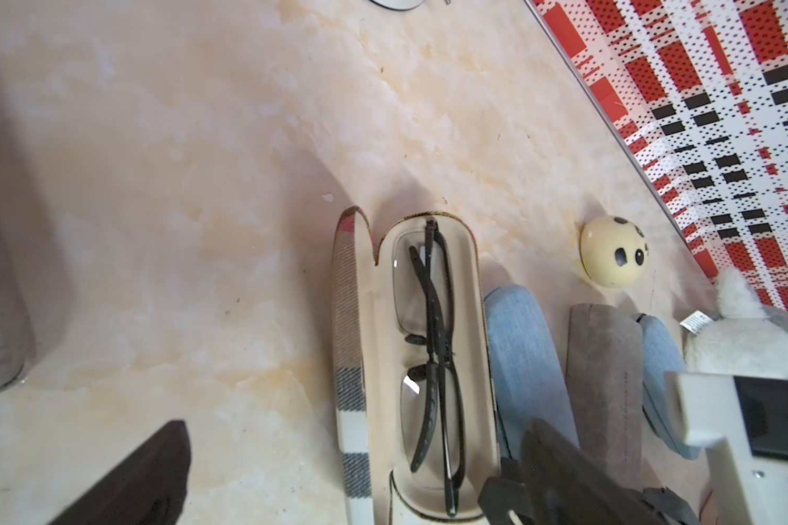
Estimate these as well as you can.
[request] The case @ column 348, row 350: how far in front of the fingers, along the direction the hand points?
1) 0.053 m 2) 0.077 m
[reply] 1
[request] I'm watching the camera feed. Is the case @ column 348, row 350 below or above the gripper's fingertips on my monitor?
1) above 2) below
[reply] 1
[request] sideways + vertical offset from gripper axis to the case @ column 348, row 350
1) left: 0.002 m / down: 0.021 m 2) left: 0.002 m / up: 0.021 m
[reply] 1
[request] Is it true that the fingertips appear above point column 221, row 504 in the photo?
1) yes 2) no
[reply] 1
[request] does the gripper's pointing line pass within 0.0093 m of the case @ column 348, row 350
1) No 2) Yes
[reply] 1
